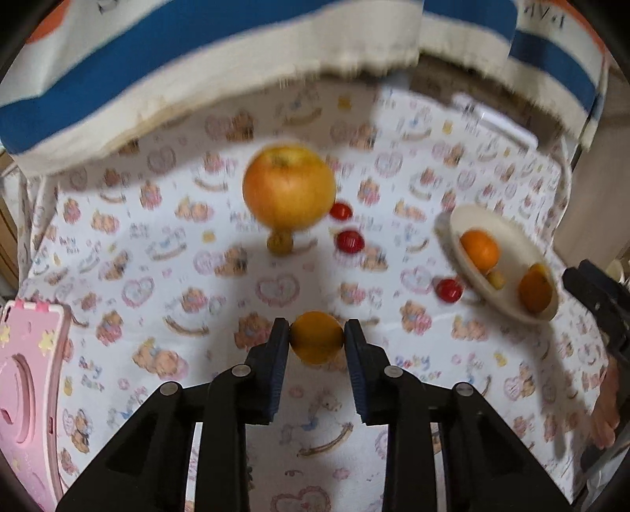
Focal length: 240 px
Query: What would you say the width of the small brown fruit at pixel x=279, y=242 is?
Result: 24 mm
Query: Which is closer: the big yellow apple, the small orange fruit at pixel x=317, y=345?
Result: the small orange fruit
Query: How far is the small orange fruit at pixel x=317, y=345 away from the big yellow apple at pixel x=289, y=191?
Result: 125 mm
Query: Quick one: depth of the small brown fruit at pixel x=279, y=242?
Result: 209 mm
